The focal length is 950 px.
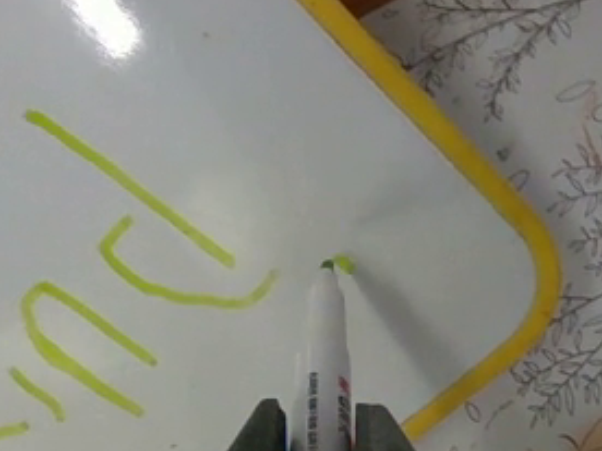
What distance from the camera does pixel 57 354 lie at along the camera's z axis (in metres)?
0.221

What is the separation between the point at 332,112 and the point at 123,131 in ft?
0.144

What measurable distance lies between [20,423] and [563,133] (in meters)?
0.166

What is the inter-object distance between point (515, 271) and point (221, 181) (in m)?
0.071

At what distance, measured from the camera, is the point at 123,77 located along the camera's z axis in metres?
0.197

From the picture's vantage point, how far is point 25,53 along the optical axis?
7.64 inches

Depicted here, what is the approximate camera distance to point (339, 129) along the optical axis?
20.3 cm

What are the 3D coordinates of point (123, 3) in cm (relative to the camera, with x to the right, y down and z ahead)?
(-3.5, -4.3, 19.1)

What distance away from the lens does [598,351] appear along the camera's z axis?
24.5 centimetres

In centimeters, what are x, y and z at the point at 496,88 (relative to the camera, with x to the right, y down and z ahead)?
(5.9, -4.1, 28.6)

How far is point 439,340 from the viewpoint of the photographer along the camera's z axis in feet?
0.737

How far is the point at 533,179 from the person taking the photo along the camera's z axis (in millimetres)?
270

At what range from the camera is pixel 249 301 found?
218 millimetres

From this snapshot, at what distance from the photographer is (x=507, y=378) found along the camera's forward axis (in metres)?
0.256

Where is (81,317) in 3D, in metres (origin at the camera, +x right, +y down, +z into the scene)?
(-0.050, 0.021, 0.218)
